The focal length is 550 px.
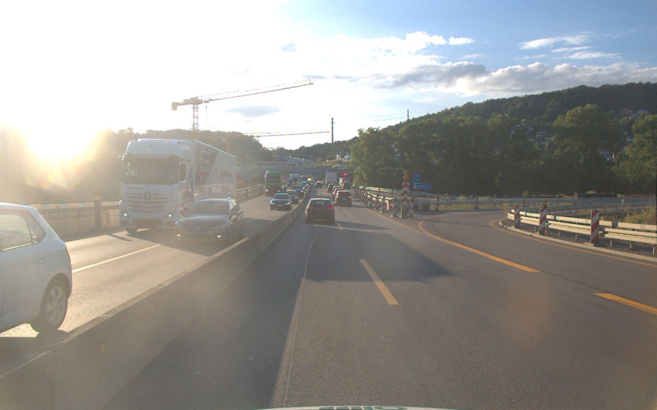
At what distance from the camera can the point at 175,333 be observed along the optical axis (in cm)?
579

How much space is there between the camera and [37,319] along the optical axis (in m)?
5.89

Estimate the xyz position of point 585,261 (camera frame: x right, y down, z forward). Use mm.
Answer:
(6778, 1529, 14862)

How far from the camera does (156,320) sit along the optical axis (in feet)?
17.7

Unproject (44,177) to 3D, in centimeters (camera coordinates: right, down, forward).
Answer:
(-1984, -156, 3793)

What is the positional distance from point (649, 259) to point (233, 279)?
12151mm

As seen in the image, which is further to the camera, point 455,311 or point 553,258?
point 553,258

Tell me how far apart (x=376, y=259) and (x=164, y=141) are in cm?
1505

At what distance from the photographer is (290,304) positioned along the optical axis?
27.0 ft

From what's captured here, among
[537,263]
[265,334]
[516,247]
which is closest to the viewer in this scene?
[265,334]

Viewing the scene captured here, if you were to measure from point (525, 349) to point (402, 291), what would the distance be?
146 inches

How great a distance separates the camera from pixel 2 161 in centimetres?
3527

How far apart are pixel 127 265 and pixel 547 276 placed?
9292 millimetres

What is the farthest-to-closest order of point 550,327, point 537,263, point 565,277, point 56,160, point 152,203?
point 56,160
point 152,203
point 537,263
point 565,277
point 550,327

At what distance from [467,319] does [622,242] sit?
16.3 m

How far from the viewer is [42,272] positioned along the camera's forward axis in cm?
599

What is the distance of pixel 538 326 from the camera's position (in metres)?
6.94

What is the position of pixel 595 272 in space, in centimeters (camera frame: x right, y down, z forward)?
(595, 153, 1256)

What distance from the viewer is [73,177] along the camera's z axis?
43352 millimetres

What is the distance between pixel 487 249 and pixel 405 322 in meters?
11.7

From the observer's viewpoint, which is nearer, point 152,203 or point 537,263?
point 537,263

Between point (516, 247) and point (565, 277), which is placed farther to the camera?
point (516, 247)

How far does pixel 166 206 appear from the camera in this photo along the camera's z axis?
23511 mm
